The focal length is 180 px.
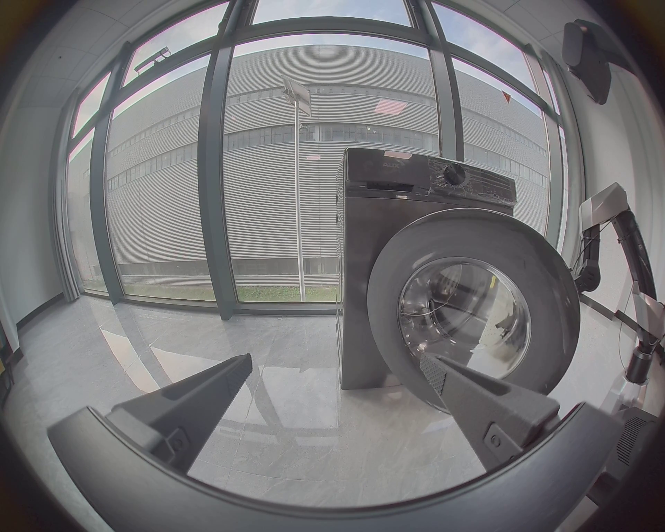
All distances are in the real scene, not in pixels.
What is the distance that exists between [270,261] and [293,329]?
17.96 inches

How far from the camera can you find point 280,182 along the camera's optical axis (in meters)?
0.987

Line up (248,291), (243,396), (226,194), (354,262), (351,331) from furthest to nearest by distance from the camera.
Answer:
(248,291) → (226,194) → (243,396) → (351,331) → (354,262)

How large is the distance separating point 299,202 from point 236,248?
52.0 cm

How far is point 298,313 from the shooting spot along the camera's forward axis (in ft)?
3.851

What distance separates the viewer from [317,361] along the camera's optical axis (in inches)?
31.46

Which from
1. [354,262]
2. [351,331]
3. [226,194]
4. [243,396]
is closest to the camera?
[354,262]

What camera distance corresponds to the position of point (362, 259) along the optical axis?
0.458m

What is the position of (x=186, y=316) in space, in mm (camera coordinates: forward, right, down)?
(1074, -1075, 371)

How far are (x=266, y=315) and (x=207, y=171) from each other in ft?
3.184

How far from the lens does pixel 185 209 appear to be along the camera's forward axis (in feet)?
3.251

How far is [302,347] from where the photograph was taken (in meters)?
0.890

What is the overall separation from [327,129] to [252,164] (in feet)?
1.612

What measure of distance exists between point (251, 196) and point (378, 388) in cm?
120.6

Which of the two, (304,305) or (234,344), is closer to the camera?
(234,344)

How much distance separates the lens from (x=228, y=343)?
878 mm

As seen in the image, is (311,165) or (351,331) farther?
(311,165)

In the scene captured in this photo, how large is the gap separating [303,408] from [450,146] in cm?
152.2

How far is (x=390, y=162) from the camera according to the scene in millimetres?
382

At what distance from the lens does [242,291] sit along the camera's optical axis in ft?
3.934

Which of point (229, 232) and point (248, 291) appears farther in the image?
point (248, 291)

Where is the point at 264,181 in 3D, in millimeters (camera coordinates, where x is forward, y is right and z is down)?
(982, -407, -507)

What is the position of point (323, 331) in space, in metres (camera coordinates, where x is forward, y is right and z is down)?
(1.020, -0.053, 0.385)
